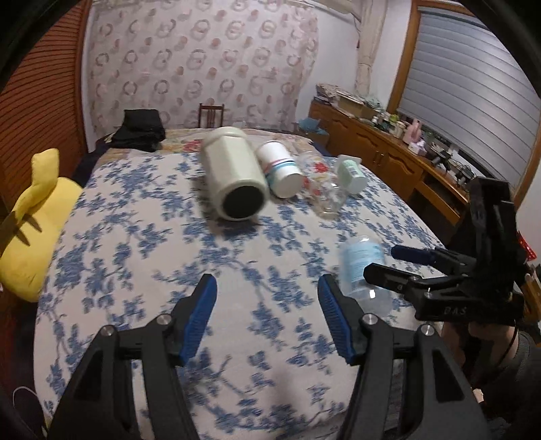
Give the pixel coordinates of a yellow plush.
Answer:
[34, 223]

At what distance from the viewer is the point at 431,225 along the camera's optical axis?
1086 mm

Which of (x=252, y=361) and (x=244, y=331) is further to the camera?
(x=244, y=331)

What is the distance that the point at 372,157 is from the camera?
1.43 meters

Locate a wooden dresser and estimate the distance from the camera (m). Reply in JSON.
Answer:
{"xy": [405, 162], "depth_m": 1.164}

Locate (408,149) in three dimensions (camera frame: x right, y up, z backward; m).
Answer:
(1.018, 0.554, -1.199)

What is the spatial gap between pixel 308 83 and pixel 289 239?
2271mm

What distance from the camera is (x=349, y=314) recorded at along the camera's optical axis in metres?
0.08

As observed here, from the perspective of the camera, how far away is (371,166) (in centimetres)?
145.9

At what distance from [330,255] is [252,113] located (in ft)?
6.76

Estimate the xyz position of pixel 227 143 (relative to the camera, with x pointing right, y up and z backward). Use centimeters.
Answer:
(-5.9, 11.3, -26.9)

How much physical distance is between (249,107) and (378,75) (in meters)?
1.42

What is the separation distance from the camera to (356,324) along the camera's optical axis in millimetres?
74

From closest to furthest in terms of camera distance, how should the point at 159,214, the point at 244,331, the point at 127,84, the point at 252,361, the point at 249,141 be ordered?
the point at 252,361, the point at 244,331, the point at 159,214, the point at 249,141, the point at 127,84

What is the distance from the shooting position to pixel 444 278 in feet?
0.38

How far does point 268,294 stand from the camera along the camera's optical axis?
202mm

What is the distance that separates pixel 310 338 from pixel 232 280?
0.10 meters

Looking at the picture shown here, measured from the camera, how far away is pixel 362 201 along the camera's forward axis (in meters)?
0.39

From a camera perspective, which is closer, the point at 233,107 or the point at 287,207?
the point at 287,207
